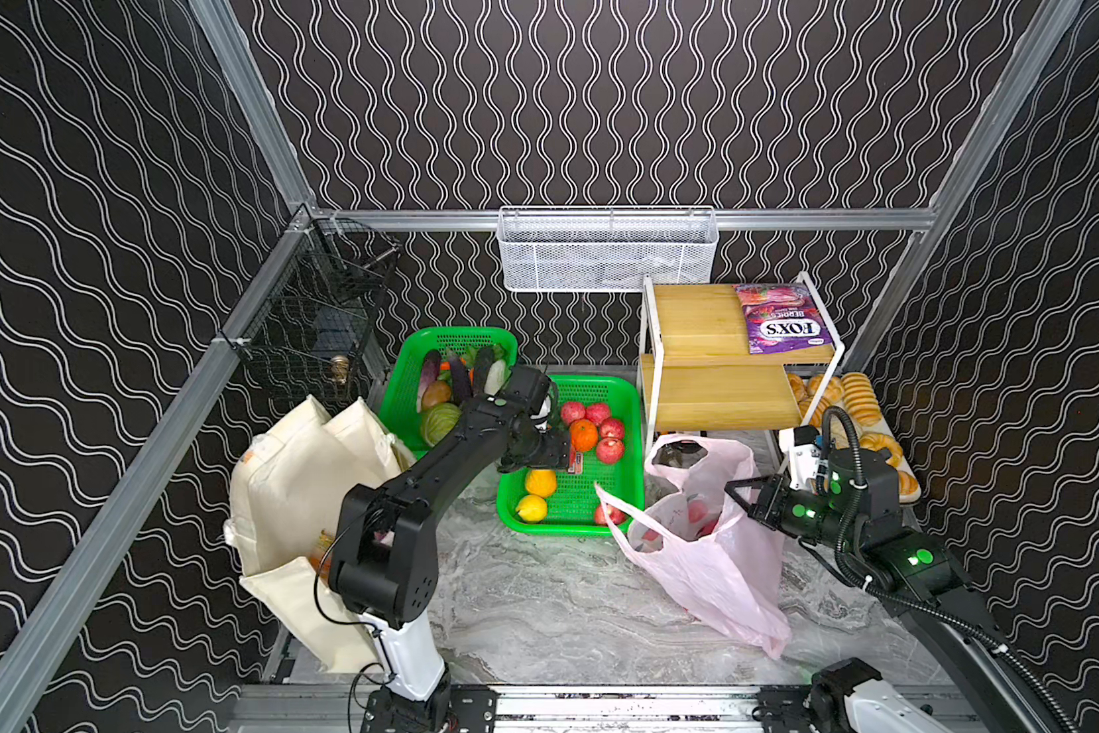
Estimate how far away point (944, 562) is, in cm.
49.9
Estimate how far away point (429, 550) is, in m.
0.50
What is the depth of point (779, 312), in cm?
80.5
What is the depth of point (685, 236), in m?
0.95
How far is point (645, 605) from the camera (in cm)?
87.1
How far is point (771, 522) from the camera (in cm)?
62.6
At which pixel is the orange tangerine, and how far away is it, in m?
(584, 432), 1.030 m
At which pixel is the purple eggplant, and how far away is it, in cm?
(431, 369), 117.3 cm
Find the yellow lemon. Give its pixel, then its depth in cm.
(531, 507), 92.9 cm
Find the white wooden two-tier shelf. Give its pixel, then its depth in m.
(714, 359), 0.790 m
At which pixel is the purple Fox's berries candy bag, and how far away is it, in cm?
(779, 318), 79.8 cm
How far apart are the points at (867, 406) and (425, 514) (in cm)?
102.7
